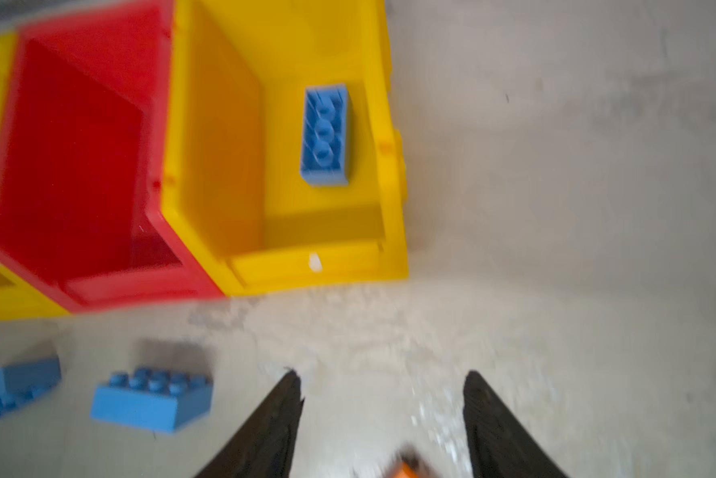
Taking x to grow rightward, would the offset dx = x_centre - x_object for the red container at 82,147 be positive or negative? positive
If the red container at 82,147 were pushed sideways toward the image's nearest edge, would it go left or right? left
